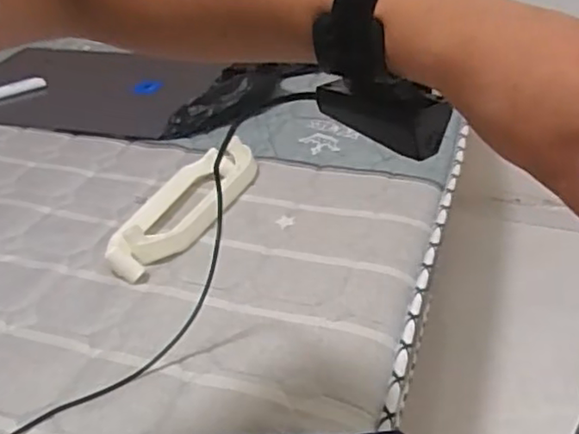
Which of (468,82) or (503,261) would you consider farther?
(503,261)

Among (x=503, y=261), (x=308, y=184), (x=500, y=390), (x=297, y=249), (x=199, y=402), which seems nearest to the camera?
(x=199, y=402)

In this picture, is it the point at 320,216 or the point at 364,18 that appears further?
the point at 320,216

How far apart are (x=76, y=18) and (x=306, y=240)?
1.768 ft

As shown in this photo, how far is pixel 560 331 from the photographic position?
1190mm

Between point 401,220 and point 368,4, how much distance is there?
613 millimetres

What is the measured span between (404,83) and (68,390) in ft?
1.704

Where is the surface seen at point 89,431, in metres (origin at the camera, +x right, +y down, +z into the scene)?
(-0.202, 0.217, 0.625)

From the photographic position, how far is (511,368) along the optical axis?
1159 mm

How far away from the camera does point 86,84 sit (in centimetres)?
124.9

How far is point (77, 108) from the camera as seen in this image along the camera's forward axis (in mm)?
1236

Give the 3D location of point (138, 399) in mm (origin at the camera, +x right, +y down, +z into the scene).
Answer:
(-159, 192, 651)

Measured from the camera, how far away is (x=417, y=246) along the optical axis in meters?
0.822

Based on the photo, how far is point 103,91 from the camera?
48.89 inches

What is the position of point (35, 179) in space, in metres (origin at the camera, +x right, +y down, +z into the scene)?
(-0.414, -0.061, 1.011)

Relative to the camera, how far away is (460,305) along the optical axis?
132.4 cm

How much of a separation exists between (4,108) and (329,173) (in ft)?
2.332

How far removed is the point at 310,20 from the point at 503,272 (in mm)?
1186

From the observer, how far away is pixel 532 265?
1.352m

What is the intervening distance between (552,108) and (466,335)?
1078mm

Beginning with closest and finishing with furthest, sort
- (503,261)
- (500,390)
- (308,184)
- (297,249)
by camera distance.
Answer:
1. (297,249)
2. (308,184)
3. (500,390)
4. (503,261)

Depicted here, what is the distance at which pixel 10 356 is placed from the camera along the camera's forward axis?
69.9 cm

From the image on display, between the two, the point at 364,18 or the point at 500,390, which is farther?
the point at 500,390
